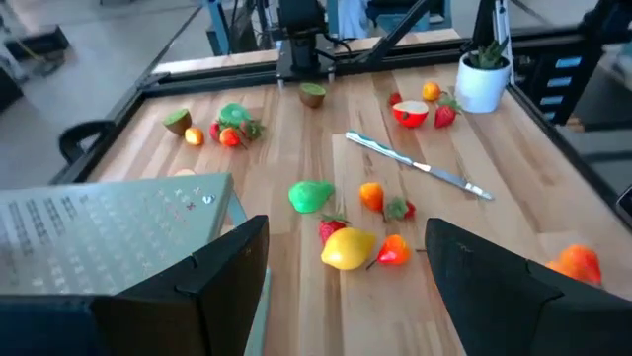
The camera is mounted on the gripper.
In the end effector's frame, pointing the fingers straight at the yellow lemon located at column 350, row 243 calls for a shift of 2.2 centimetres to the right and 11.9 centimetres down.
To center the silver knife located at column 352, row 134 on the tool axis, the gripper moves 4.2 centimetres to the right and 5.0 centimetres down.
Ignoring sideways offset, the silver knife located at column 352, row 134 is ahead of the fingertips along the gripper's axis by 40.7 centimetres.
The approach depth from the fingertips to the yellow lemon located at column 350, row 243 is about 19.3 centimetres.
